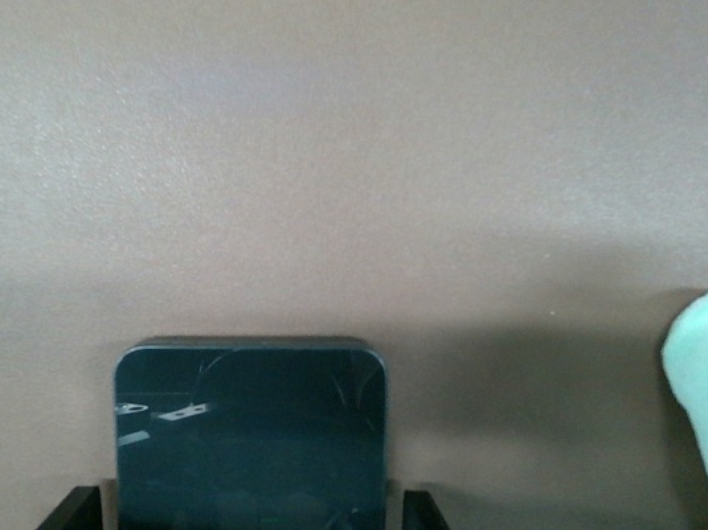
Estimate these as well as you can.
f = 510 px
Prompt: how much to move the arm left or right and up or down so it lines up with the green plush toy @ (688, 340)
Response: 4.7in right; 2.2in up.

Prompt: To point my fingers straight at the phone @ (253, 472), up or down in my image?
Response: Up.

